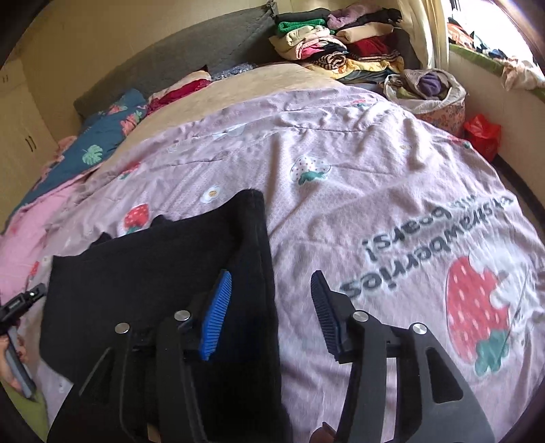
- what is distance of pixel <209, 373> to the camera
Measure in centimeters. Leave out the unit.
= 10.9
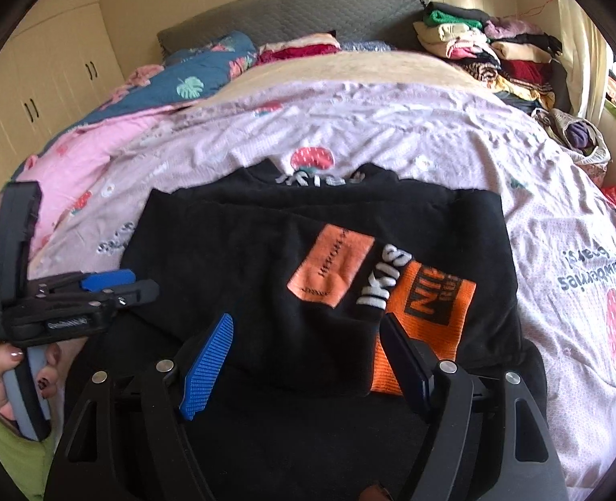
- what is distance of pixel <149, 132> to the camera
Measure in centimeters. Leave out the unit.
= 52.5
